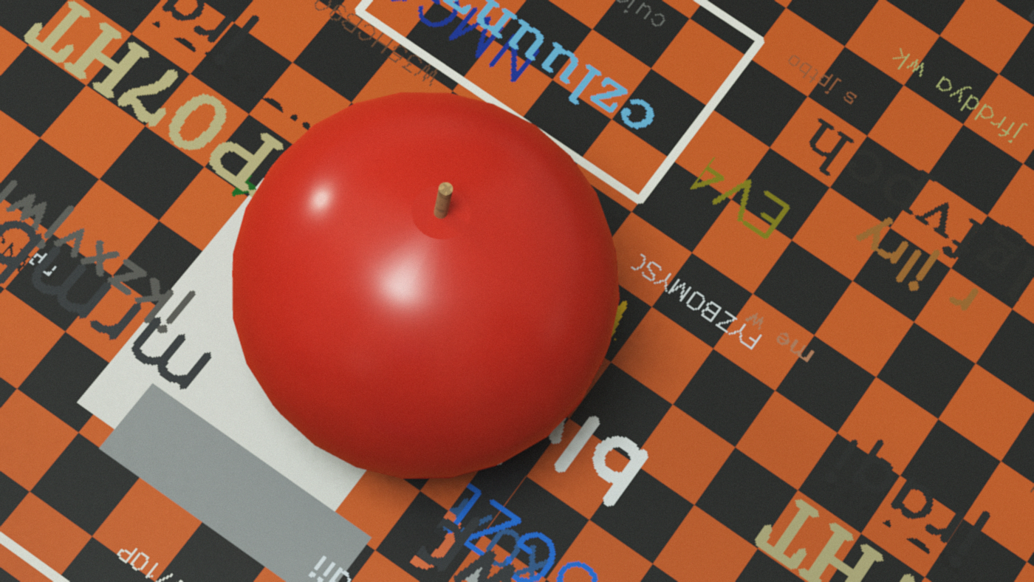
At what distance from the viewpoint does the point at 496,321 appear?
49.3cm

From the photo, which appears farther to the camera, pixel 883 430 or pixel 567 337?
pixel 883 430

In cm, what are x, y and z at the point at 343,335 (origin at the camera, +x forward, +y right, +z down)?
(49.3, -3.1, 0.8)

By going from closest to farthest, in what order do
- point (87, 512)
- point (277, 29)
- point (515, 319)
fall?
1. point (515, 319)
2. point (87, 512)
3. point (277, 29)

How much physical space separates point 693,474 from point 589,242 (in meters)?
0.07

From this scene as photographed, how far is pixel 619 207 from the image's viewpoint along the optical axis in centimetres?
57.3

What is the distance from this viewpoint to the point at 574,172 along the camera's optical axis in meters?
0.52

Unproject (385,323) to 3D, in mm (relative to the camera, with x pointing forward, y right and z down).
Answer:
(490, -23, 6)

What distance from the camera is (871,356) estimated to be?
1.860 feet

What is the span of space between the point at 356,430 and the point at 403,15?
0.385ft

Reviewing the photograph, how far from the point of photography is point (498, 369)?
495 millimetres

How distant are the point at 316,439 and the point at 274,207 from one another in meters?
0.04

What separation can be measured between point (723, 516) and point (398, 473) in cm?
7.3

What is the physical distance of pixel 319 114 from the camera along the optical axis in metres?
0.57

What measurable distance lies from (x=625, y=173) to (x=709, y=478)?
68 mm

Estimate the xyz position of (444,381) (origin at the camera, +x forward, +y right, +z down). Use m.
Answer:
(0.493, -0.013, 0.016)

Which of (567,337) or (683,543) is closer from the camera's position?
(567,337)

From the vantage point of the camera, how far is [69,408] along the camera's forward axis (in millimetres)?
543

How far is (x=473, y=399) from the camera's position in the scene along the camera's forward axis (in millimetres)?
497

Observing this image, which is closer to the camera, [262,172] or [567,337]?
[567,337]

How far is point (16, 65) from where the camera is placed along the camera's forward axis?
570 millimetres

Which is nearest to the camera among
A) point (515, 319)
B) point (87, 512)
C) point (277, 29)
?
point (515, 319)
